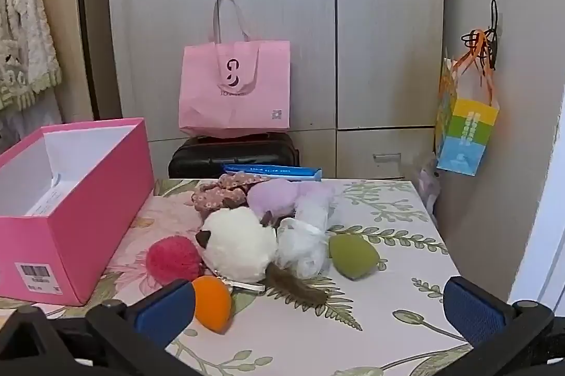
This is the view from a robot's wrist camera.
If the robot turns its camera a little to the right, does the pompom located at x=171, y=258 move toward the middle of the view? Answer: no
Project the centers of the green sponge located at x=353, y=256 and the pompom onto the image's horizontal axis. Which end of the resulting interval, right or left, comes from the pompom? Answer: left
